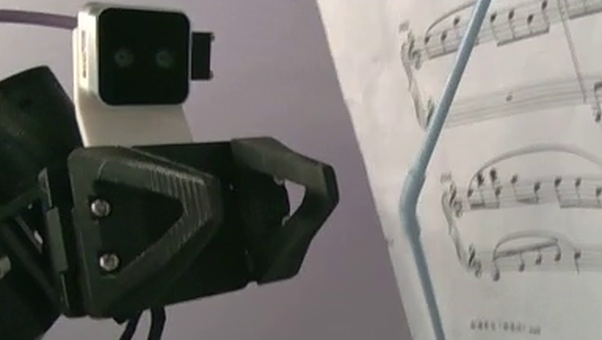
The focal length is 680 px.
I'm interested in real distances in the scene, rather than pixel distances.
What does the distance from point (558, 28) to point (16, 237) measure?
298mm

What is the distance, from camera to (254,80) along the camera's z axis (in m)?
0.667

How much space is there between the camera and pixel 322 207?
9.98 inches

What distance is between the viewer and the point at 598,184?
0.172m

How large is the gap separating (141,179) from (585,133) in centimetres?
15.3

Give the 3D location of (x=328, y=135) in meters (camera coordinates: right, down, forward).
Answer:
(0.029, -0.034, 0.675)

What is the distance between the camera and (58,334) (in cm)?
69.0

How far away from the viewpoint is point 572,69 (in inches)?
6.48

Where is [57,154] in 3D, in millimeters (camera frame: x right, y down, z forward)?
(-122, -7, 354)

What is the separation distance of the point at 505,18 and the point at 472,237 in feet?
0.230

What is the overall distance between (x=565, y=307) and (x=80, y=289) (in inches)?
7.36

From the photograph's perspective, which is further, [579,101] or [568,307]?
[568,307]

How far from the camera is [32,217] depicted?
369mm

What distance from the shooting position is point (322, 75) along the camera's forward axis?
2.194 feet

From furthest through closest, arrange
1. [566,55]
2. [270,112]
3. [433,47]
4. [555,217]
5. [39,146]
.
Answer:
[270,112]
[39,146]
[433,47]
[555,217]
[566,55]

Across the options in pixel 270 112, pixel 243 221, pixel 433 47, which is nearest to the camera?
pixel 433 47

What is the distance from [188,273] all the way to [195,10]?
0.421 metres

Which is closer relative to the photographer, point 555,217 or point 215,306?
point 555,217

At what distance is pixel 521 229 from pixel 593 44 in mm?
65

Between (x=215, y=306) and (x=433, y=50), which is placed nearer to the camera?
(x=433, y=50)

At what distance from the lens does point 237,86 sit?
26.25 inches

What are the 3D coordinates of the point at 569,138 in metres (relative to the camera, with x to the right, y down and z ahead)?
(0.072, -0.008, 0.175)

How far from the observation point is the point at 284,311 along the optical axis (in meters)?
0.698
